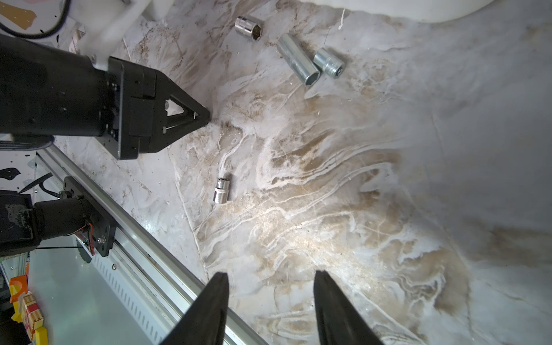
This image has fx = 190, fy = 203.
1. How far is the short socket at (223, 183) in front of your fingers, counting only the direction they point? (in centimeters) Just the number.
12.7
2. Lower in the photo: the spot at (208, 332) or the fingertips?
the spot at (208, 332)
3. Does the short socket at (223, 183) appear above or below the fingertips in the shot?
above
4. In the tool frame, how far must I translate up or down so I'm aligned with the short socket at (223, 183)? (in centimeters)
2.2 down
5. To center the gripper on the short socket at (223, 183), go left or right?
left
